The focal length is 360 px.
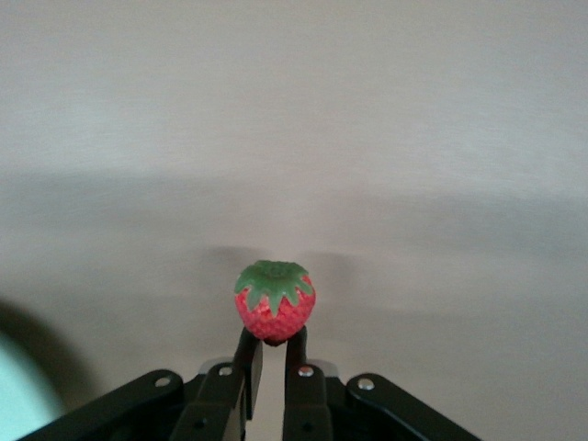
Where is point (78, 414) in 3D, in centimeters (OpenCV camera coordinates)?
(-5.9, 5.1, 9.5)

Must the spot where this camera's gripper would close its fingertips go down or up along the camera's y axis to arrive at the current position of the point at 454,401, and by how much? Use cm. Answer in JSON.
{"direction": "down", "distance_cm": 4.1}

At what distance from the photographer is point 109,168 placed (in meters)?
0.196

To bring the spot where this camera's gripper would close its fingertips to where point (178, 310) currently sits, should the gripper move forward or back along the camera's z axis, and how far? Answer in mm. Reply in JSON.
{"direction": "forward", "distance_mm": 41}

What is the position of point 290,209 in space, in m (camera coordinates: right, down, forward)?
(-0.003, -0.008, 0.196)

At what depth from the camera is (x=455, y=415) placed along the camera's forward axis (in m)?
0.207

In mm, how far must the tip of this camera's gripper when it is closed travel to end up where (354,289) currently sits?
61

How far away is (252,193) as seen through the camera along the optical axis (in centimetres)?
19.5

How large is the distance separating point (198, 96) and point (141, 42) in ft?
0.133

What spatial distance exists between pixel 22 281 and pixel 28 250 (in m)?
0.019

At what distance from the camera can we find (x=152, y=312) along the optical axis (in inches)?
8.12

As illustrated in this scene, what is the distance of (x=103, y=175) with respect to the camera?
7.76 inches

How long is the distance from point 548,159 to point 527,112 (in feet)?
0.090

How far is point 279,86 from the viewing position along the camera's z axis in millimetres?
187

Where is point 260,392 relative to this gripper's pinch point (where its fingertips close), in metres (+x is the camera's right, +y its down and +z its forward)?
(-0.011, 0.038, 0.046)

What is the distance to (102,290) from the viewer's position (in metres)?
0.206

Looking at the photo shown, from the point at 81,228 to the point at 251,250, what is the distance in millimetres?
98

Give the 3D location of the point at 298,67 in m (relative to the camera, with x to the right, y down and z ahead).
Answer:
(0.001, -0.082, 0.186)

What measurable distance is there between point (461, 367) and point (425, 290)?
0.051 meters

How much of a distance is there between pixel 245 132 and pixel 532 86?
0.496ft

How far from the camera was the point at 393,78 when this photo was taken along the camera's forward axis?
0.606ft

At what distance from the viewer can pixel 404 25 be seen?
18.1cm
